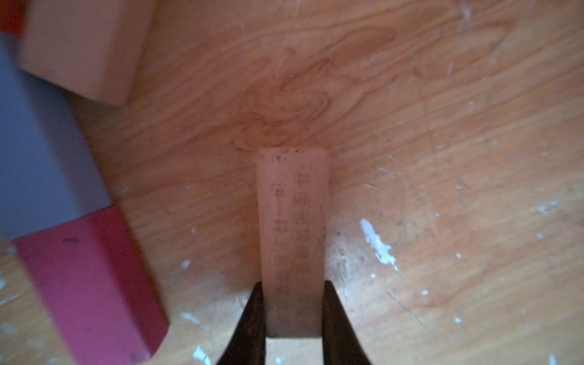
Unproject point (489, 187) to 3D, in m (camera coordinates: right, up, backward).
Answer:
(0.096, -0.005, -0.101)

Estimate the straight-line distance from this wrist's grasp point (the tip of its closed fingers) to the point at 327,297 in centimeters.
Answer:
1.9

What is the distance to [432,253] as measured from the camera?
10.4 centimetres

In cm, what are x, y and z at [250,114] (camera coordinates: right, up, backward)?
(-1.9, 2.4, -8.5)

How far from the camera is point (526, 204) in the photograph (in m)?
0.10

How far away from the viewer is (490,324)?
0.12 metres

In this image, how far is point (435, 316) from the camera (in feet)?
0.36

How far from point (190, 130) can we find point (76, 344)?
92 millimetres

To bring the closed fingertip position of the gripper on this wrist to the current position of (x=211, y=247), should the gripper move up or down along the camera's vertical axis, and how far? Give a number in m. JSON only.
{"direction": "up", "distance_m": 0.021}

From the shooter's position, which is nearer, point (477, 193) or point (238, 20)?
point (238, 20)

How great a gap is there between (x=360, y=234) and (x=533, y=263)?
10.1cm

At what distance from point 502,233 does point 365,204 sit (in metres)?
0.08

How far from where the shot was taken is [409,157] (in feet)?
0.31

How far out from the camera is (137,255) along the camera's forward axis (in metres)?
0.09

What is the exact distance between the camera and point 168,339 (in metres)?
0.10

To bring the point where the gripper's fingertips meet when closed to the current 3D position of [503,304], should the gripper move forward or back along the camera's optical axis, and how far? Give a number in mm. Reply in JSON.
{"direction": "forward", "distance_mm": 18}

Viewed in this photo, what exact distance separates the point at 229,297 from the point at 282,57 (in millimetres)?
103

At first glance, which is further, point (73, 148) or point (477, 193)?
point (477, 193)

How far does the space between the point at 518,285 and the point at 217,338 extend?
162 millimetres

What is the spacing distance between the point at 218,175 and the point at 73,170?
0.161 ft

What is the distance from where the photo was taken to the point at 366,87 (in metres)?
0.09

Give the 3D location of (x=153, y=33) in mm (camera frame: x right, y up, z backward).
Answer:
(-54, 51, -77)

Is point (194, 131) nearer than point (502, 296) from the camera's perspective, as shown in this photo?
Yes

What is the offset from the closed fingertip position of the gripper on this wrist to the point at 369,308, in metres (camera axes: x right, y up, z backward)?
(0.038, -0.014, -0.010)

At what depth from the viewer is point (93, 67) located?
0.07 metres
